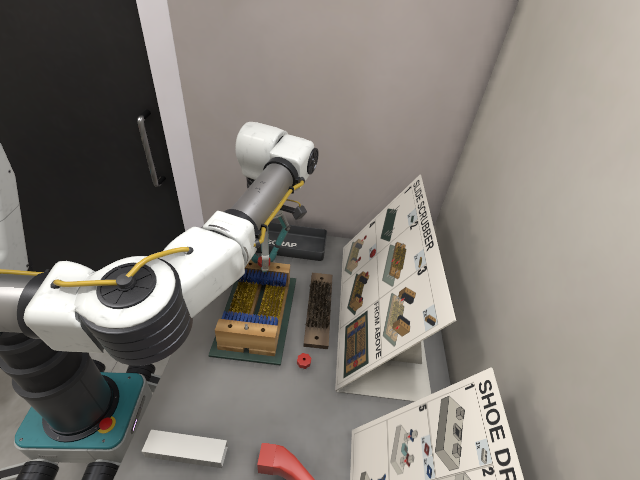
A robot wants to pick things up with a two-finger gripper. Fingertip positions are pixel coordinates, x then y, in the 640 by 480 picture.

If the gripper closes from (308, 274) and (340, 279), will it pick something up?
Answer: No

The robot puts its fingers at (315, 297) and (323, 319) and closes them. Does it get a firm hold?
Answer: No

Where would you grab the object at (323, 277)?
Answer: [[304, 304], [333, 307]]

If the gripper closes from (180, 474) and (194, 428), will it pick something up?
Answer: Yes

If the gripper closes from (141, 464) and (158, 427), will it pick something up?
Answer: No

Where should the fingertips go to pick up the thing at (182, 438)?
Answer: [[180, 469], [192, 432]]

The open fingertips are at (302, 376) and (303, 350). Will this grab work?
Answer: No

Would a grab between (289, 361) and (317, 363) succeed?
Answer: Yes

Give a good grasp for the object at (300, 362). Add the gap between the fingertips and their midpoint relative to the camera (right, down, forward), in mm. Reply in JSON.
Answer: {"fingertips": [[291, 362], [315, 364]], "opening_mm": 50, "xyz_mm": [-34, 256, 746]}

